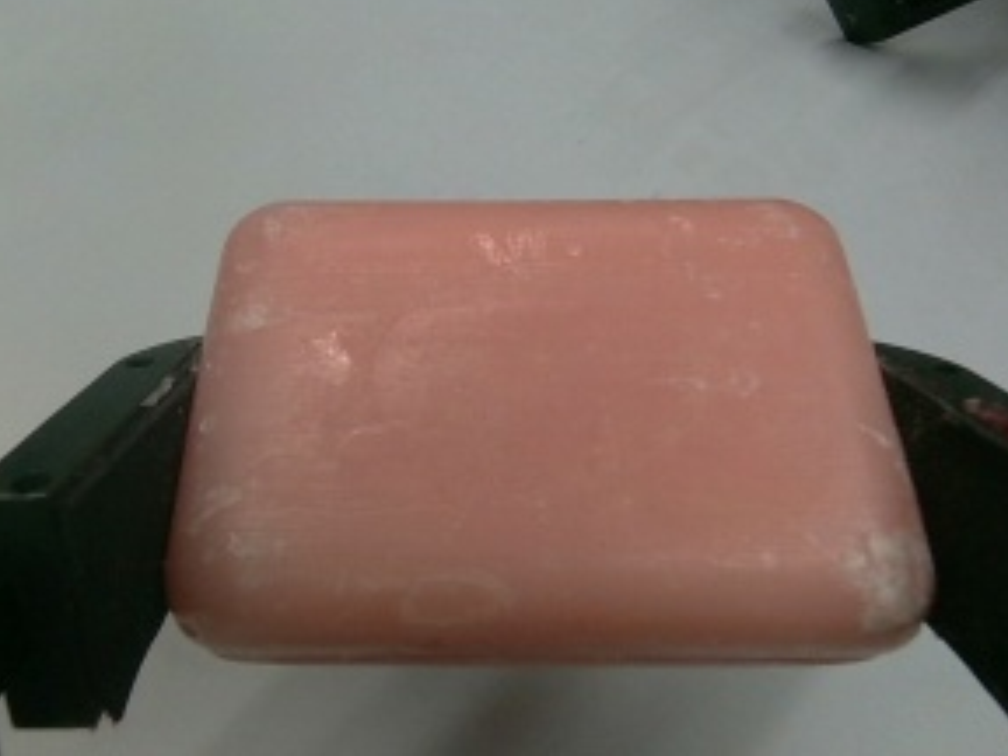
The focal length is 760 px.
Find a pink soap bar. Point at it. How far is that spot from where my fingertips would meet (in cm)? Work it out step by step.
Where the fingertips would meet: at (516, 386), depth ≈ 11.4 cm
Pink soap bar: at (547, 460), depth ≈ 7.4 cm
Forward = object depth − fingertip depth = 7.4 − 11.4 = -4.0 cm
Right of the fingertips ≈ 0.0 cm
Down from the fingertips ≈ 0.5 cm
Distance = √(forward² + right² + down²) = √((-4.0)² + 0.0² + 0.5²) = 4.0 cm
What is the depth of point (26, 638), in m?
0.07
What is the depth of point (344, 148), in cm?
21.0
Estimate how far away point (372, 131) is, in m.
0.21
